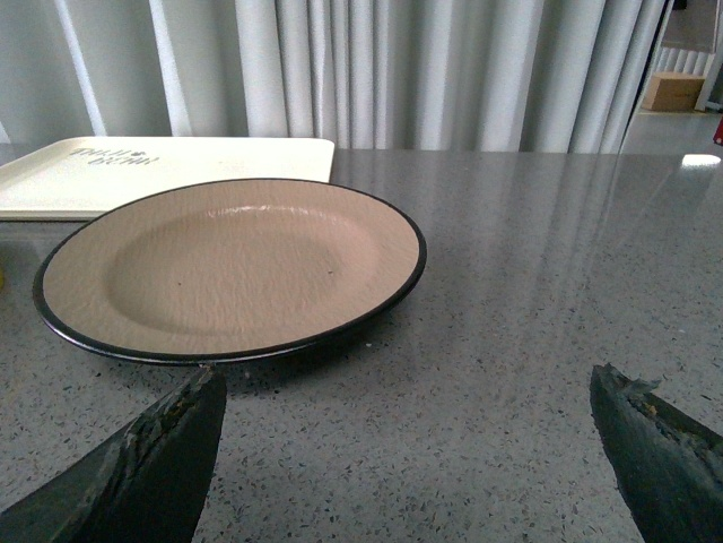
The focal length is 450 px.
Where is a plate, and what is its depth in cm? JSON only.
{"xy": [227, 273], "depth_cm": 30.4}
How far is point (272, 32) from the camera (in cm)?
58.9
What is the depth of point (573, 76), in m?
0.611
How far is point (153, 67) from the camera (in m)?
0.645
